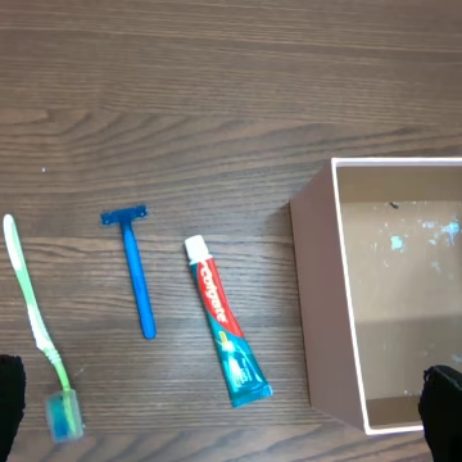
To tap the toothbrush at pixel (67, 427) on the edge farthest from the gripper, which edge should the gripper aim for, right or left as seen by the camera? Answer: left
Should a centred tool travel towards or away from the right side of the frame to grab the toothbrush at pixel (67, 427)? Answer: away from
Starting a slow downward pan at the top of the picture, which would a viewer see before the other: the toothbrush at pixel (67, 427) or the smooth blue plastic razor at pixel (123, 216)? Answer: the smooth blue plastic razor
